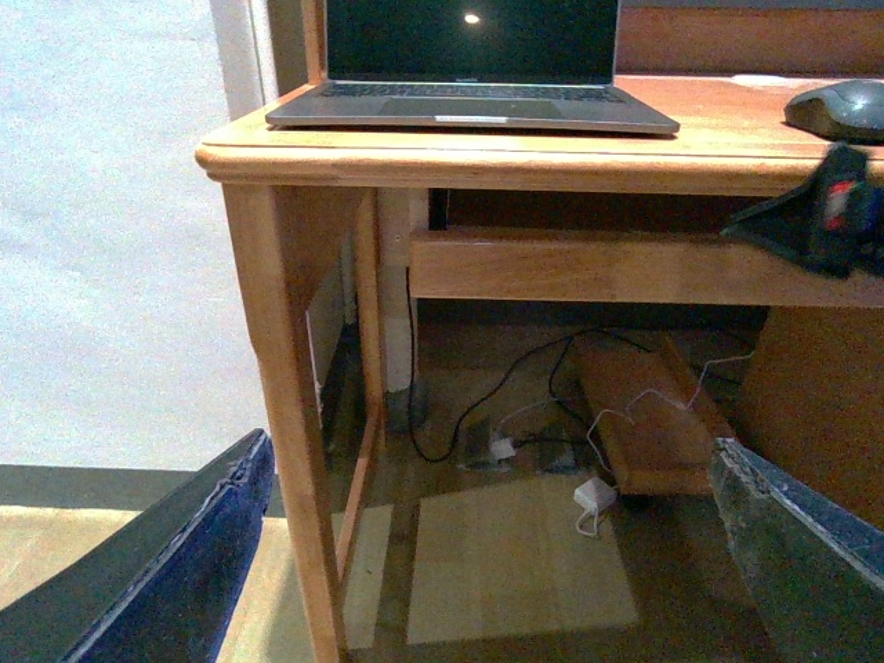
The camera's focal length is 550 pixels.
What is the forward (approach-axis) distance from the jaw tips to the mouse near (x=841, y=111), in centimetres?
34

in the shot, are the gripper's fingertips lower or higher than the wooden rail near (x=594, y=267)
lower

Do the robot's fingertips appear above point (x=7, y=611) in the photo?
yes

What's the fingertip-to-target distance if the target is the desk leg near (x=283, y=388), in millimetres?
411

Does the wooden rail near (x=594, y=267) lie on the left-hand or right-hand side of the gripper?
right

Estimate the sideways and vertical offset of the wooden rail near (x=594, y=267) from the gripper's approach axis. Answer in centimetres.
right by 10; down by 8

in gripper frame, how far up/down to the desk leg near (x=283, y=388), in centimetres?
down by 21

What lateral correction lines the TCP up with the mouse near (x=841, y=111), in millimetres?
right by 279

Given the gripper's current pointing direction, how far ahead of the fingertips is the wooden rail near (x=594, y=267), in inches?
11

